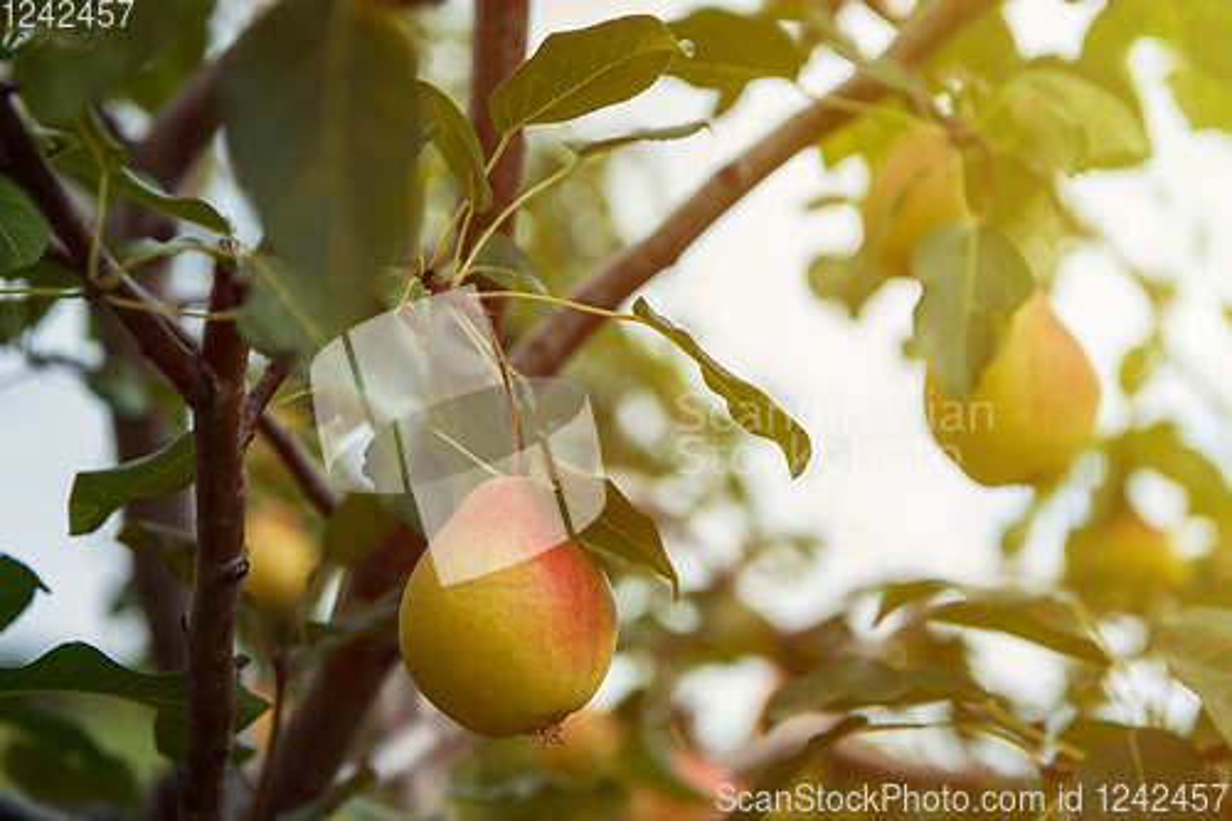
Prompt: Looking at the picture, what's the actual width of the pear in background at (1021, 405)? Tell me briefly.
Response: That'd be about 0.071 m.

Prompt: What's the minimum gripper opening that fits around the ripe pear at (508, 615)? Tell me briefly.
Response: Looks like 0.064 m.

Prompt: distance camera the ripe pear at (508, 615)
Tell me briefly.
Response: 0.371 m from the camera.

Prompt: How wide must the gripper open to fit around the thin twig at (262, 398)? Tell me briefly.
Response: Looks like 0.007 m.

